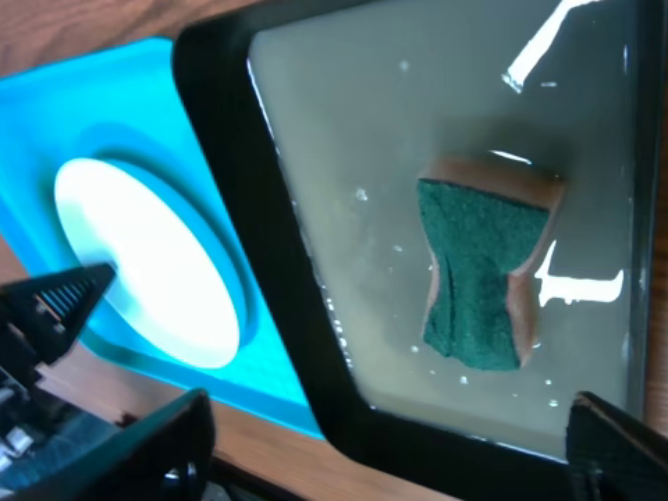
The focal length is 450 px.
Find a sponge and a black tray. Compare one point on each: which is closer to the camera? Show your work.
Sponge: at (490, 202), depth ≈ 17.0 cm
Black tray: at (465, 466), depth ≈ 28.1 cm
Depths: 17.0 < 28.1
Closer to the camera: sponge
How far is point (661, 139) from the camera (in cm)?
15.6
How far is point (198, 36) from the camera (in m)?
0.18
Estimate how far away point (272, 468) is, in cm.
48.4
